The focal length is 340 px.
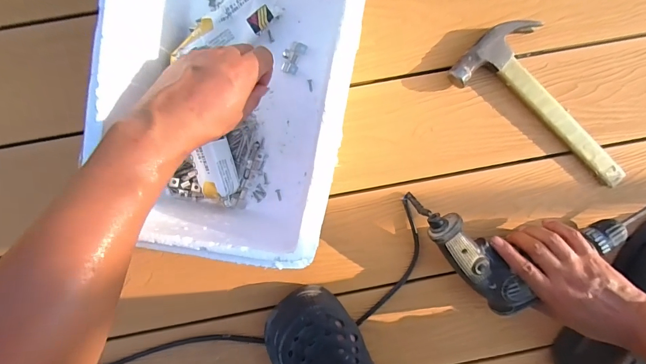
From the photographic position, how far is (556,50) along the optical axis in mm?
469

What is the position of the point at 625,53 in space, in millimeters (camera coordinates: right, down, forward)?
(430, -183, 482)

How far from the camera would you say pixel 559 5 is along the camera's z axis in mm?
461

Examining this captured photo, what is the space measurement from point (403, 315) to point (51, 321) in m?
0.422

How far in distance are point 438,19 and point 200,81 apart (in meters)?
0.335

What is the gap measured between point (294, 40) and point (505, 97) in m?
0.301

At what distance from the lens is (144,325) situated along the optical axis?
510 millimetres

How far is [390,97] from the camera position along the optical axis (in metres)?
0.464

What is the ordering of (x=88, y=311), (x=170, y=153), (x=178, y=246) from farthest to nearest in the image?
1. (x=178, y=246)
2. (x=170, y=153)
3. (x=88, y=311)

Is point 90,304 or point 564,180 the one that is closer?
point 90,304

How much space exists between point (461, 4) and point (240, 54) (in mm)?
318

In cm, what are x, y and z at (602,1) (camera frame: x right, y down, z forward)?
(39.0, -25.1, 47.2)

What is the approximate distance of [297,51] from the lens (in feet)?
1.420

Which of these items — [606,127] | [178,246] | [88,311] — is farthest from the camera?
[606,127]

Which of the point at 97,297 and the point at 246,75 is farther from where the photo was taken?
the point at 246,75

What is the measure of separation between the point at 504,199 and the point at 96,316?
50.0 cm

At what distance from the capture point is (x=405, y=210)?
19.07 inches

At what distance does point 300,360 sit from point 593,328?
35.5 centimetres

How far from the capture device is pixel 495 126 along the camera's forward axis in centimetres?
48.0

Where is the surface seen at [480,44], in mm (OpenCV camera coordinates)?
(204, -177, 437)

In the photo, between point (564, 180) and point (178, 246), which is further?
point (564, 180)

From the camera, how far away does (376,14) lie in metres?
0.452

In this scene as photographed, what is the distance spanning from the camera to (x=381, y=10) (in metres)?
0.452
